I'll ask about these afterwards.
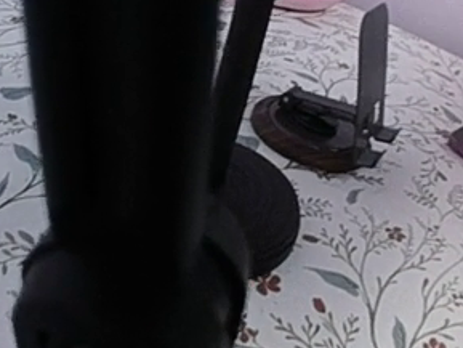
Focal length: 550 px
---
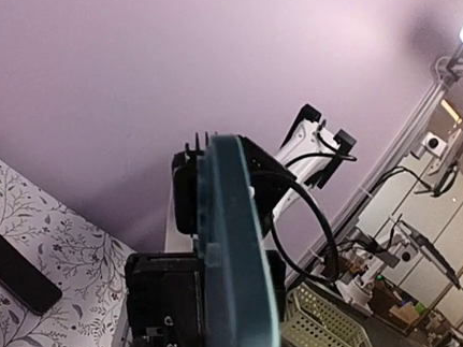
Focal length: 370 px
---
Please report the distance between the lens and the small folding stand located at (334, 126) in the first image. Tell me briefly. Roughly 39.5 cm.
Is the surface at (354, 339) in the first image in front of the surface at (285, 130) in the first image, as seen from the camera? Yes
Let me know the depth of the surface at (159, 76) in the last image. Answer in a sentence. It's about 69.3 cm away.
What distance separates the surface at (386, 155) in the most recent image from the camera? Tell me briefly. 77.7 cm or so.
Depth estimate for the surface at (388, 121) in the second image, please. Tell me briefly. Around 76.0 cm.
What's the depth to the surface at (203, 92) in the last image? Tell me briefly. Around 71.0 cm.
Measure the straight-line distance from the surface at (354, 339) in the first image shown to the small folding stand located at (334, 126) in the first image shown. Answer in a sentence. I'd say 18.2 cm.
